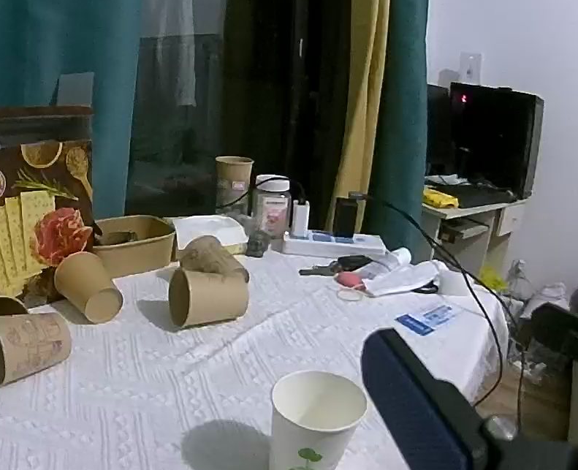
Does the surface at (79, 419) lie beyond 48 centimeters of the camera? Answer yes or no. No.
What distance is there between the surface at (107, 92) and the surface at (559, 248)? 220.5 centimeters.
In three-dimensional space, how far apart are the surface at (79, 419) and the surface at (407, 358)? 35.6 centimeters.
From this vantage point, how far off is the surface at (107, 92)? 60.4 centimeters.
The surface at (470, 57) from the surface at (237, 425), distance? 213.0 centimeters.
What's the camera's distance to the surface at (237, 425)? 39.2 centimeters.
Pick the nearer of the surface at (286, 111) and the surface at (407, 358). The surface at (407, 358).
